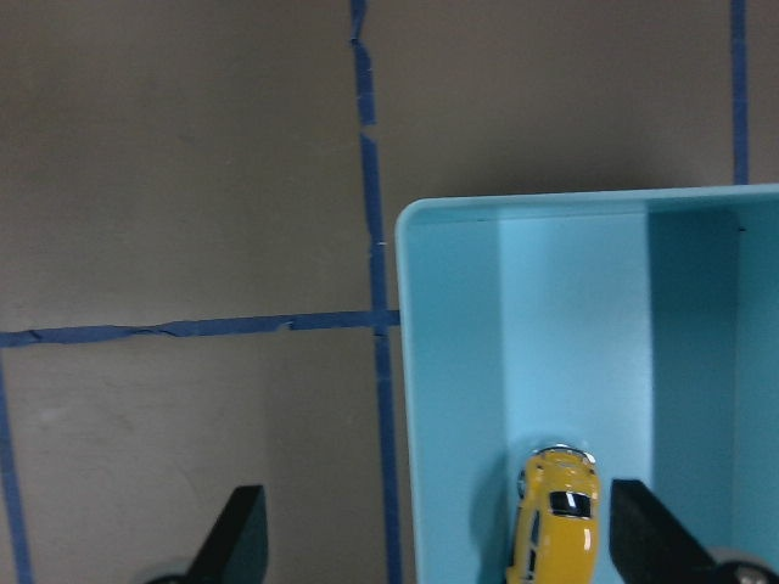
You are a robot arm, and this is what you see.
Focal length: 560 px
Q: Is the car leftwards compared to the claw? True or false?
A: False
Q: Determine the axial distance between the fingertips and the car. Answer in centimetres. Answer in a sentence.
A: The car lies ahead of the gripper tips, along the gripper axis, by 17.7 centimeters.
